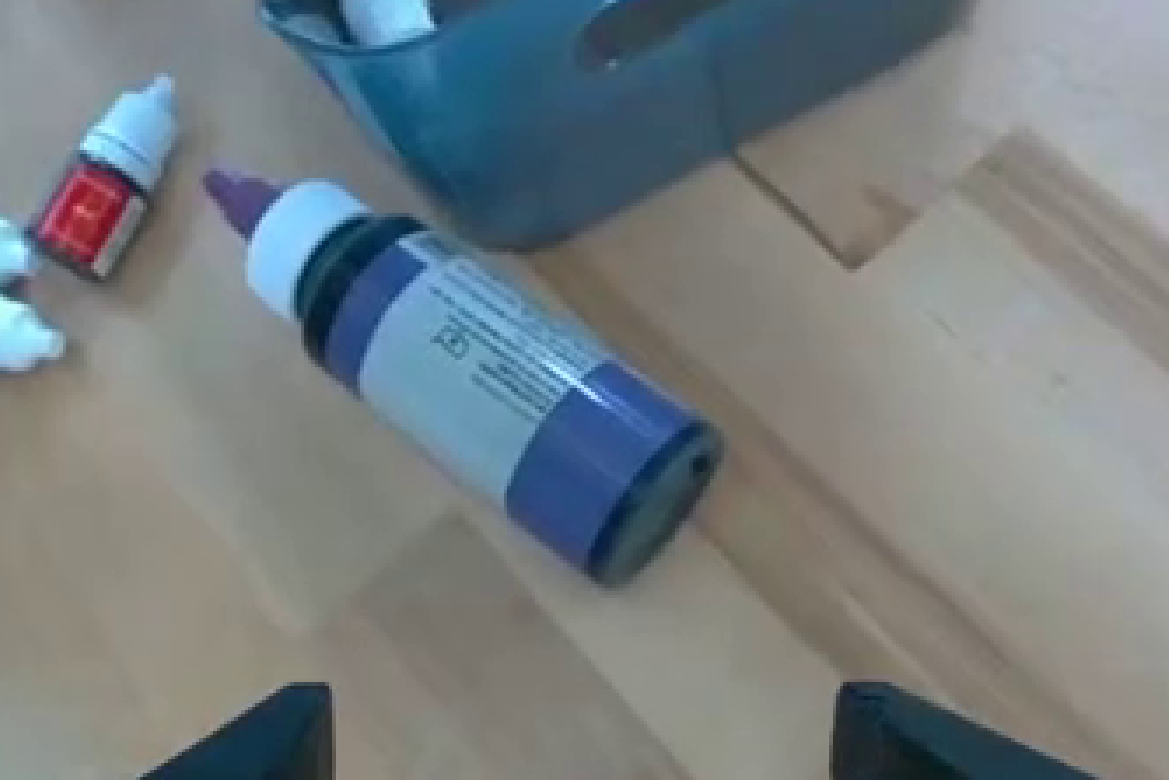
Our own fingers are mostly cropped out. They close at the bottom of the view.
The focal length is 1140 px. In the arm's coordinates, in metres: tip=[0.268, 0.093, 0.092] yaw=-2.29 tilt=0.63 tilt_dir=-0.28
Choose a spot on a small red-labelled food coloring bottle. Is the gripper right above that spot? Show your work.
Small red-labelled food coloring bottle: pixel (82, 229)
Going straight down, the gripper lands at: (731, 772)
Error right in the image ≈ -0.135 m
Error up in the image ≈ 0.118 m
Image right, in the arm's axes = (cos(yaw), sin(yaw)) = (cos(-2.29), sin(-2.29)) = (-0.659, -0.752)
Image up, in the arm's axes = (-sin(yaw), cos(yaw)) = (0.752, -0.659)
Move = error right × image right + error up × image up = -0.135 × (-0.659, -0.752) + 0.118 × (0.752, -0.659) = (0.178, 0.024) m
Goal = tip + move = (0.268, 0.093) + (0.178, 0.024) = (0.446, 0.117) m
Length of the move = √(0.178² + 0.024²) = 0.180 m
Lined up (within 0.02 m)? 0.180 ≥ 0.02, so no
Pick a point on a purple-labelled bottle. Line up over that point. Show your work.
Purple-labelled bottle: pixel (488, 376)
Going straight down, the gripper lands at: (731, 772)
Error right in the image ≈ -0.035 m
Error up in the image ≈ 0.068 m
Image right, in the arm's axes = (cos(yaw), sin(yaw)) = (cos(-2.29), sin(-2.29)) = (-0.659, -0.752)
Image up, in the arm's axes = (-sin(yaw), cos(yaw)) = (0.752, -0.659)
Move = error right × image right + error up × image up = -0.035 × (-0.659, -0.752) + 0.068 × (0.752, -0.659) = (0.074, -0.018) m
Goal = tip + move = (0.268, 0.093) + (0.074, -0.018) = (0.342, 0.075) m
Length of the move = √(0.074² + (-0.018)²) = 0.076 m
Already lined up (within 0.02 m)? 0.076 ≥ 0.02, so no
